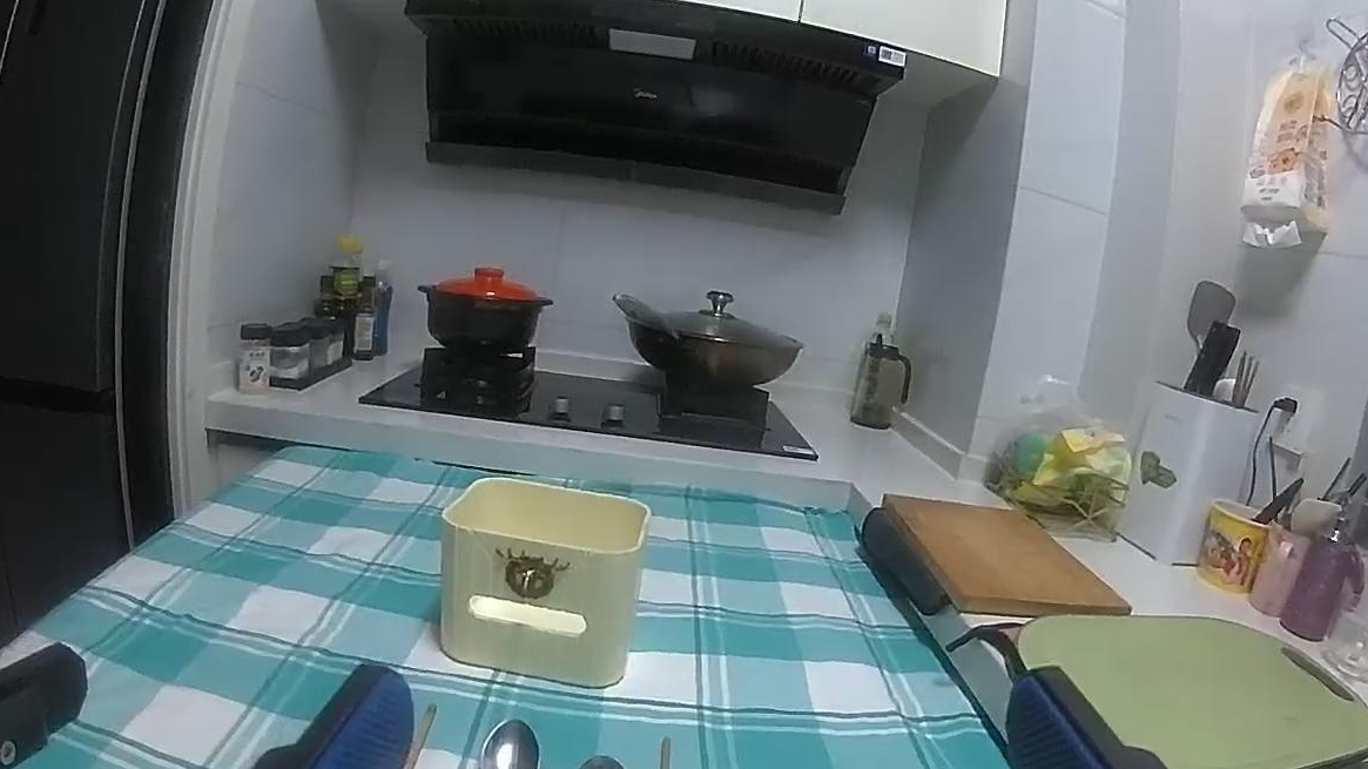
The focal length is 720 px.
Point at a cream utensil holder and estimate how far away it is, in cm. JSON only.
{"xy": [539, 577], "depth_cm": 53.3}
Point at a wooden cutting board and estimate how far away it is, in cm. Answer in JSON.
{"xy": [996, 561], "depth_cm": 74.9}
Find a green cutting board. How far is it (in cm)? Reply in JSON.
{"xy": [1231, 705], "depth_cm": 48.4}
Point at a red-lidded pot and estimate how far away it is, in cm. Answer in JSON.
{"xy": [486, 307], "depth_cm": 117.2}
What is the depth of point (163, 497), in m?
0.90
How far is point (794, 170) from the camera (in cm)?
138.0
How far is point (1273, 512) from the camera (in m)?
0.75
